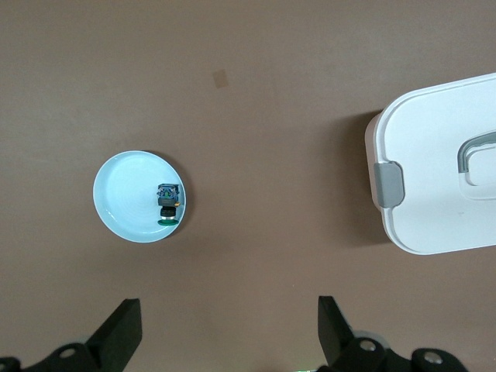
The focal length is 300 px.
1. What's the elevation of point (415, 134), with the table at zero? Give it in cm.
15.4cm.
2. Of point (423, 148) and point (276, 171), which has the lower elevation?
Point (276, 171).
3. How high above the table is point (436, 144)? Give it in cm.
15.3cm.
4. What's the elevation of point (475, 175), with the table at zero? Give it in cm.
15.3cm.
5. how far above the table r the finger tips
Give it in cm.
42.6cm.
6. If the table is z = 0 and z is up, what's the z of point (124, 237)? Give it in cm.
1.7cm.
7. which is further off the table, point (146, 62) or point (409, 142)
Point (409, 142).
